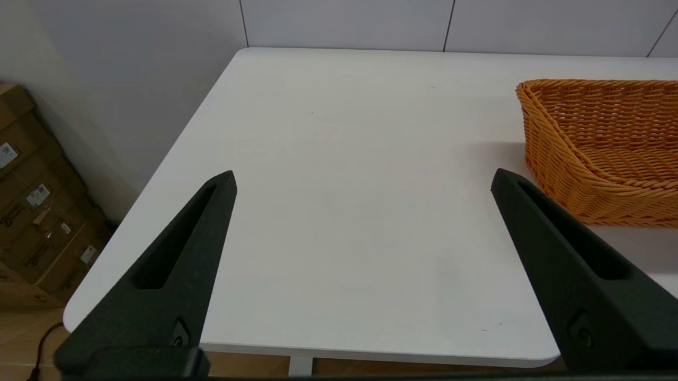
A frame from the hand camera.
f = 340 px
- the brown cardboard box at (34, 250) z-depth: 36 inches.
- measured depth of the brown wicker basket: 17 inches.
